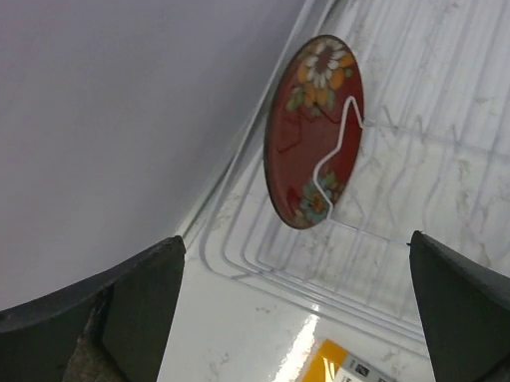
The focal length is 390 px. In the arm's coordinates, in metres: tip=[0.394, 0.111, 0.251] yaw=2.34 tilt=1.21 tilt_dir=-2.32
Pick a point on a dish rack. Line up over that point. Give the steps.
Dish rack: pixel (486, 155)
Spot straight below the gripper: (337, 295)
Error right in the picture ≈ 0.151 m
Error up in the picture ≈ 0.130 m
Picture right, in the arm's axes = (cos(yaw), sin(yaw)) = (cos(2.34), sin(2.34)) = (-0.696, 0.718)
Picture up, in the arm's axes = (-sin(yaw), cos(yaw)) = (-0.718, -0.696)
Move = error right × picture right + error up × picture up = 0.151 × (-0.696, 0.718) + 0.130 × (-0.718, -0.696) = (-0.198, 0.018) m
Target = tip + move = (0.394, 0.111) + (-0.198, 0.018) = (0.196, 0.129) m
Length of the move = √((-0.198)² + 0.018²) = 0.199 m
Lined up already (within 0.02 m)? 0.199 ≥ 0.02, so no
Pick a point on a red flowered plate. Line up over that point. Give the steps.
Red flowered plate: pixel (321, 76)
Spot straight below the gripper: (337, 295)
Error right in the picture ≈ 0.000 m
Error up in the picture ≈ 0.167 m
Picture right, in the arm's axes = (cos(yaw), sin(yaw)) = (cos(2.34), sin(2.34)) = (-0.696, 0.718)
Picture up, in the arm's axes = (-sin(yaw), cos(yaw)) = (-0.718, -0.696)
Move = error right × picture right + error up × picture up = 0.000 × (-0.696, 0.718) + 0.167 × (-0.718, -0.696) = (-0.120, -0.116) m
Target = tip + move = (0.394, 0.111) + (-0.120, -0.116) = (0.274, -0.005) m
Length of the move = √((-0.120)² + (-0.116)²) = 0.167 m
Lined up already (within 0.02 m)? 0.167 ≥ 0.02, so no
